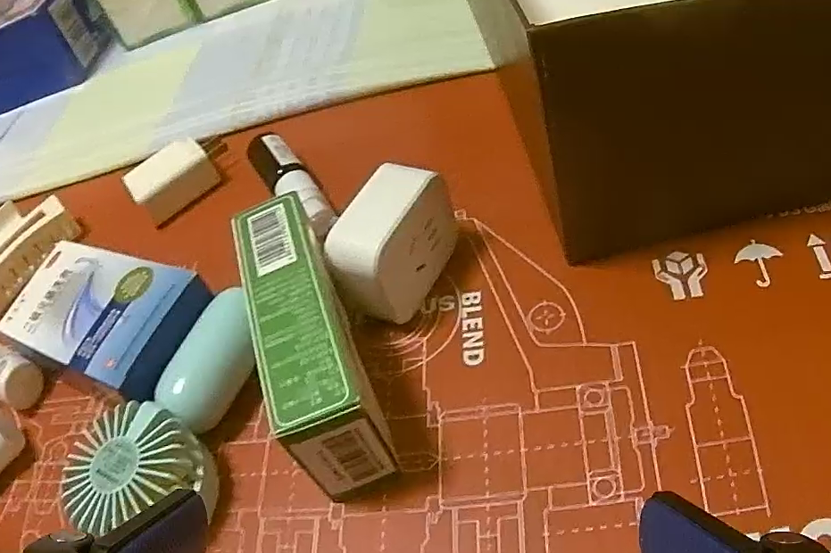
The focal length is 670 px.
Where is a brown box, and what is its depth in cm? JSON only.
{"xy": [725, 20], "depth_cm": 18.6}
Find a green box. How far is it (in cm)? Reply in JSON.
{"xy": [323, 410], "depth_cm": 20.5}
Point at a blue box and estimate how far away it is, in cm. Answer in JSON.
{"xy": [30, 36], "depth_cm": 49.1}
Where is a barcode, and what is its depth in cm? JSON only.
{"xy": [269, 233], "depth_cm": 26.0}
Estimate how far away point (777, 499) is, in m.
0.203
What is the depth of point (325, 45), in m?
0.449
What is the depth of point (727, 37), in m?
0.192
